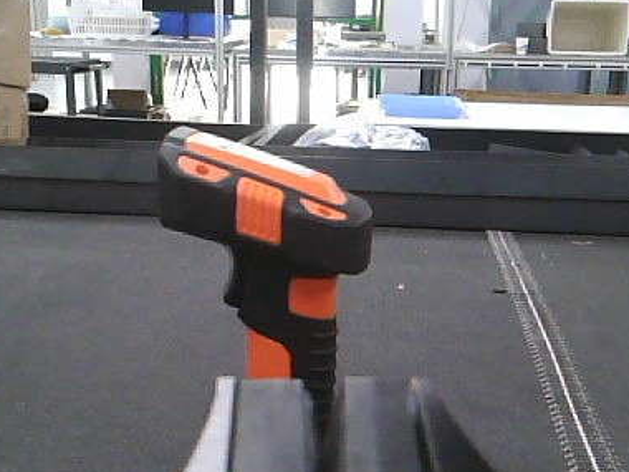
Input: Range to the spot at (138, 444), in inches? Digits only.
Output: 18.3
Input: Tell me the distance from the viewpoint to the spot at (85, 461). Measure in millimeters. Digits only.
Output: 450
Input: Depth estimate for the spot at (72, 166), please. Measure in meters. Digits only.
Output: 0.956
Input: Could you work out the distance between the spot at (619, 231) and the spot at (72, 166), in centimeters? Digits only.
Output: 62.3
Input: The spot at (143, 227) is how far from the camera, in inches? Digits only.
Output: 35.7
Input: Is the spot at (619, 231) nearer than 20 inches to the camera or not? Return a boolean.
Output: False
